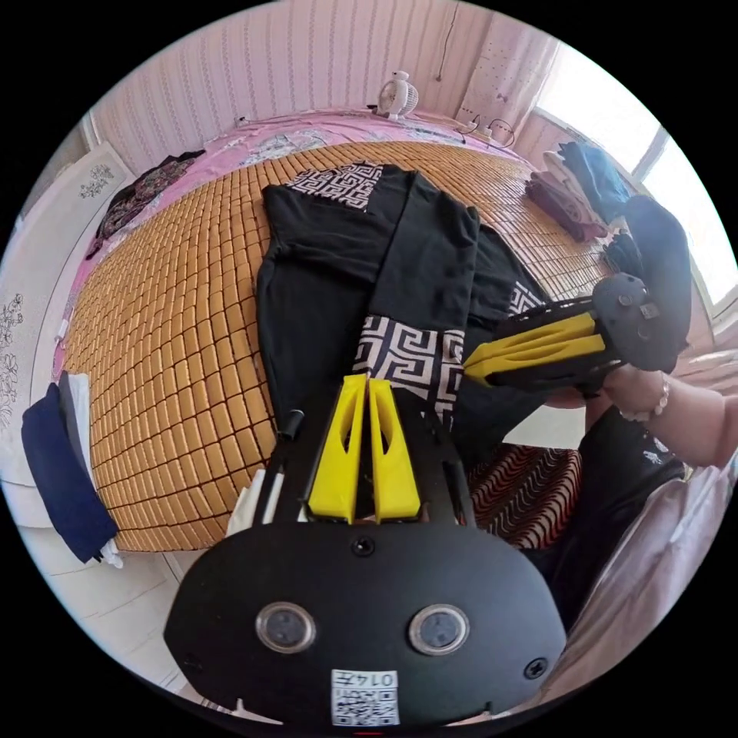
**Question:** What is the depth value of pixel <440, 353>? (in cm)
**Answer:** The depth is 25.7 centimetres.

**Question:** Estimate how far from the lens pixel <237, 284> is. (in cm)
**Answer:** Close to 27.0 centimetres.

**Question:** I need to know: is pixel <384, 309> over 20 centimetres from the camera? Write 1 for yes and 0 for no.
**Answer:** 1

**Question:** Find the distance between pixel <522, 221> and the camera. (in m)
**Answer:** 0.391 metres.

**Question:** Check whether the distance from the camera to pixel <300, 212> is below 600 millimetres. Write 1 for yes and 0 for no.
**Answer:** 1

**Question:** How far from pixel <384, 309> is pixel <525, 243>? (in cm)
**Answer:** Close to 40.1 centimetres.

